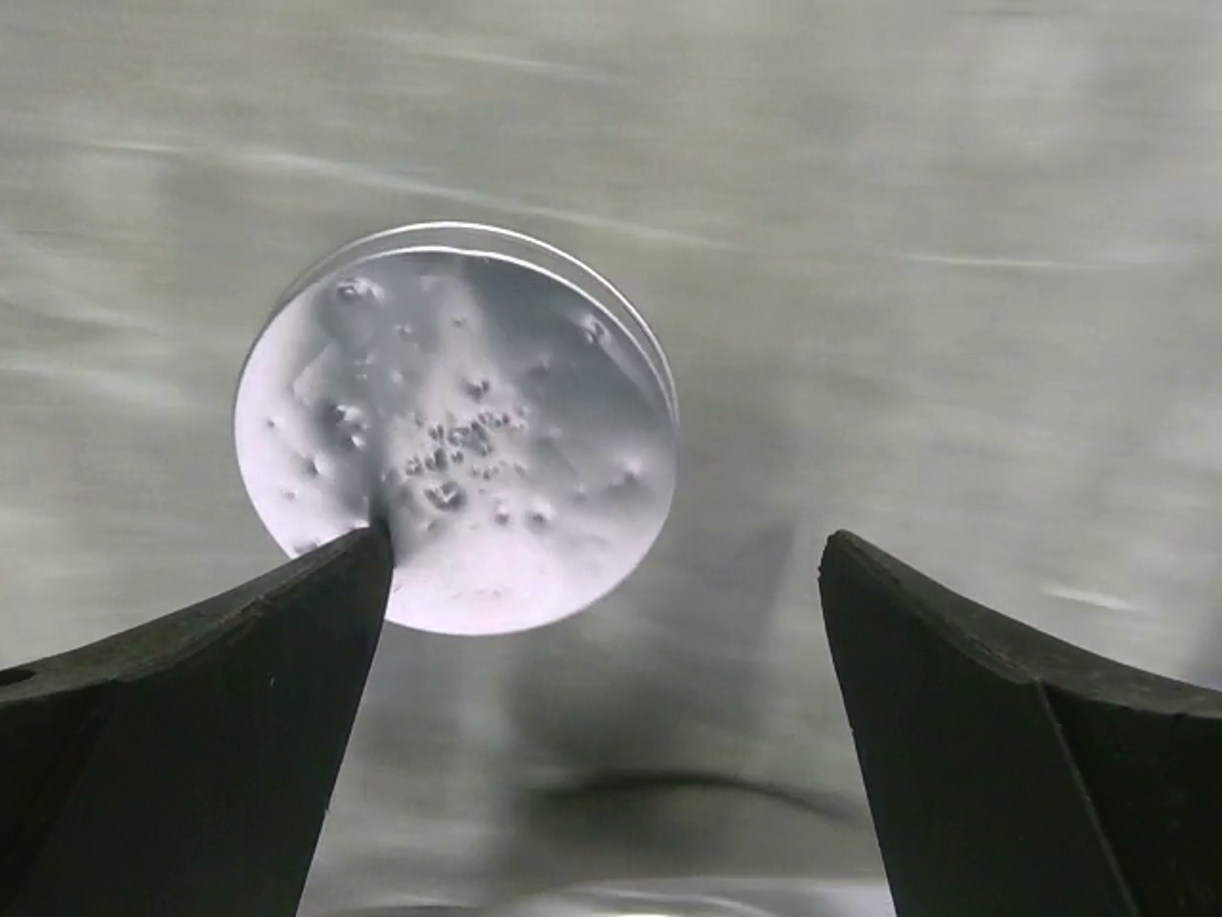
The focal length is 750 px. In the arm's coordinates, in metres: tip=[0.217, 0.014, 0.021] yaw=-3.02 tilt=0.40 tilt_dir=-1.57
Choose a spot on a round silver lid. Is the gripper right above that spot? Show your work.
Round silver lid: at (451, 383)
Spot straight below the gripper: (599, 547)
Offset right in the image ≈ -0.026 m
Offset up in the image ≈ 0.035 m
Image right, in the arm's axes = (cos(yaw), sin(yaw)) = (cos(-3.02), sin(-3.02)) = (-0.993, -0.121)
Image up, in the arm's axes = (-sin(yaw), cos(yaw)) = (0.121, -0.993)
Move = offset right × image right + offset up × image up = -0.026 × (-0.993, -0.121) + 0.035 × (0.121, -0.993) = (0.030, -0.032) m
Goal = tip + move = (0.217, 0.014) + (0.030, -0.032) = (0.247, -0.018) m
Length of the move = √(0.030² + (-0.032)²) = 0.044 m
Lined up (within 0.02 m)? 0.044 ≥ 0.02, so no
